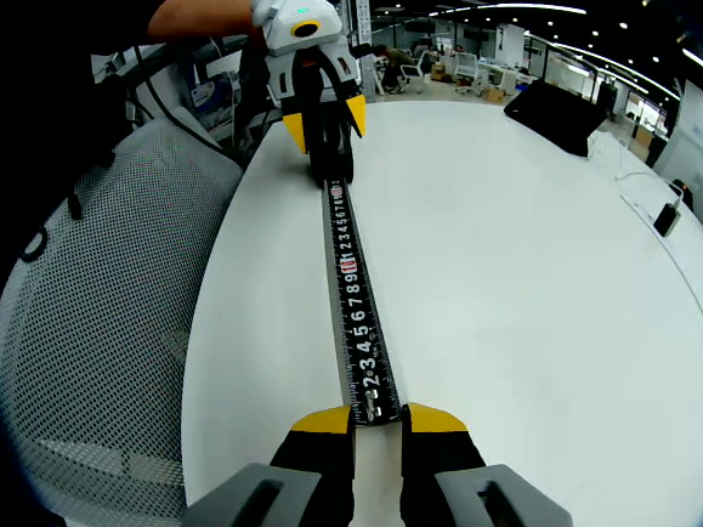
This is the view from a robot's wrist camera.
### I'm about to grab the tape measure. How wide is it?
0.027 m

